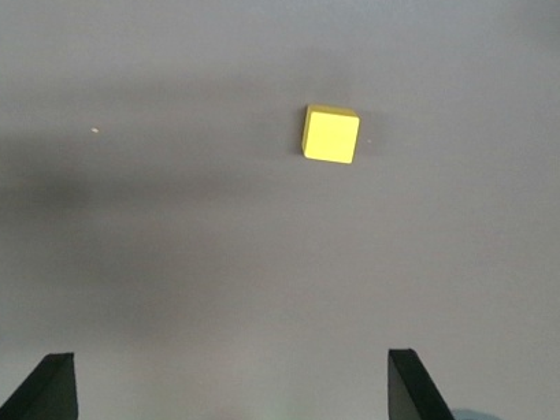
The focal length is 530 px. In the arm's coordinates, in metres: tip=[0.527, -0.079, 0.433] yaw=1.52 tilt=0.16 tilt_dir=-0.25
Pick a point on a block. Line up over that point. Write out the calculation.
Block: pixel (329, 136)
Going straight down, the gripper lands at: (265, 116)
Error right in the image: about 0.066 m
Error up in the image: about -0.013 m
Image right, in the arm's axes = (cos(yaw), sin(yaw)) = (cos(1.52), sin(1.52)) = (0.051, 0.999)
Image up, in the arm's axes = (-sin(yaw), cos(yaw)) = (-0.999, 0.051)
Move = error right * image right + error up * image up = 0.066 * (0.051, 0.999) + (-0.013) * (-0.999, 0.051) = (0.016, 0.065) m
Goal = tip + move = (0.527, -0.079) + (0.016, 0.065) = (0.543, -0.014) m
Length of the move = sqrt(0.016^2 + 0.065^2) = 0.067 m
Lined up already (within 0.02 m)? 0.067 >= 0.02, so no
